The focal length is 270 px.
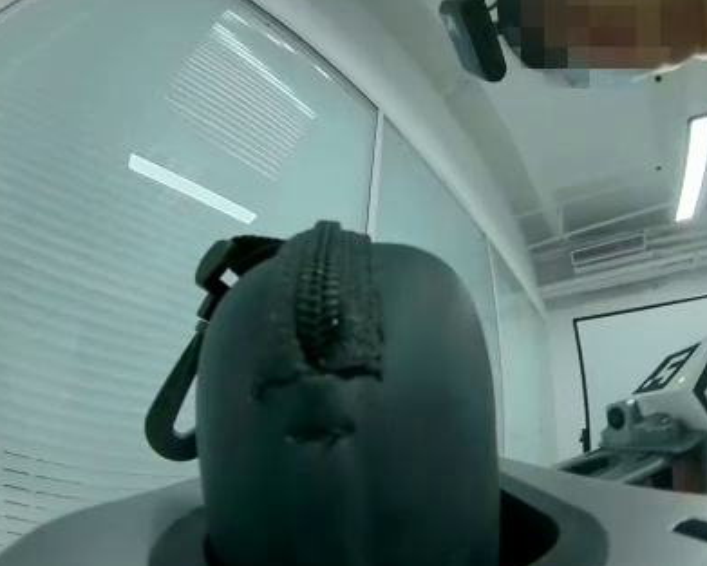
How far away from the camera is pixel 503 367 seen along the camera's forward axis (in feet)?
4.481

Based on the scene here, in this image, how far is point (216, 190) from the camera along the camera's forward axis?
1.669 ft

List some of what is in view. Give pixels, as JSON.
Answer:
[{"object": "black carabiner clip", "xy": [178, 404]}, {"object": "case", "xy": [349, 411]}]

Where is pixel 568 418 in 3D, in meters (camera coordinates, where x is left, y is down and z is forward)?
(-2.428, 1.474, 2.275)

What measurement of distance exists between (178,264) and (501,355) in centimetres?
156.3

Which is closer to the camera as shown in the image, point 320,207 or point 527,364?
point 320,207

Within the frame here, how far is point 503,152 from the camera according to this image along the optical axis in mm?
2265

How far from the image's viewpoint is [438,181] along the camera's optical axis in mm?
1350

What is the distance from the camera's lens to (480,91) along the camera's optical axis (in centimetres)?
182.9

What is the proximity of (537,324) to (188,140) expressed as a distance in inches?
124.23

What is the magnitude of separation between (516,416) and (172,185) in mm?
1909

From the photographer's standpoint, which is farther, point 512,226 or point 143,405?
point 512,226

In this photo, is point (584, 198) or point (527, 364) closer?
point (527, 364)

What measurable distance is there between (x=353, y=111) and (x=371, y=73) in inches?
16.58

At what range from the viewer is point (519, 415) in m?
1.447

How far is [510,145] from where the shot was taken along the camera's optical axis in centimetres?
217.8

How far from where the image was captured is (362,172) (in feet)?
2.898

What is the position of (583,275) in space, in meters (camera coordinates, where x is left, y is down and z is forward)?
(-2.811, -0.184, 2.718)
